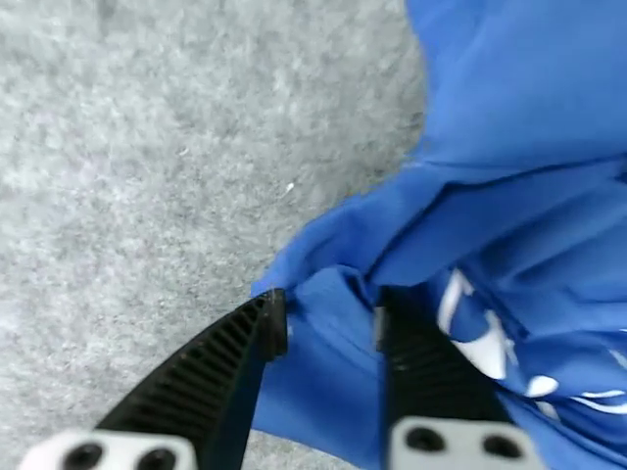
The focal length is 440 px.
depth of pixel x=228, y=99 (mm) = 134
nearest to cam (pixel x=236, y=442|pixel x=410, y=145) = pixel x=236, y=442
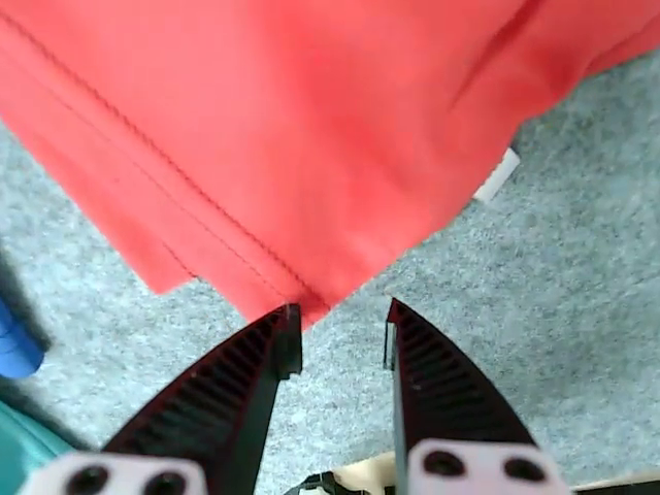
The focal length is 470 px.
depth of the red shirt at x=309, y=134 (mm) = 121
nearest to cam (pixel x=370, y=281|pixel x=208, y=124) = pixel x=208, y=124
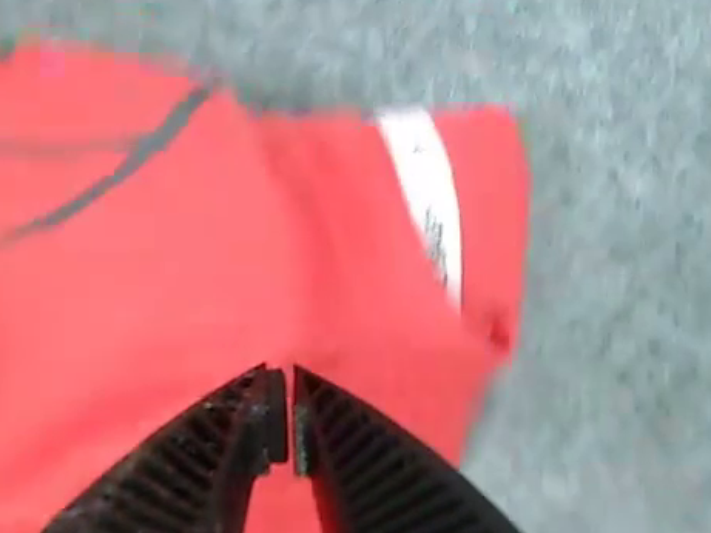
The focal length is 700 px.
depth of pixel x=616, y=150 (mm) = 186
nearest to cam (pixel x=372, y=439|pixel x=369, y=131) = pixel x=372, y=439
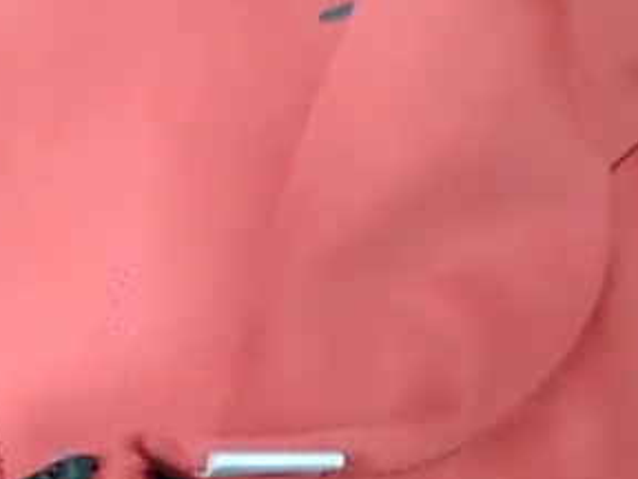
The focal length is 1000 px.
depth of pixel x=198, y=367 (mm) = 147
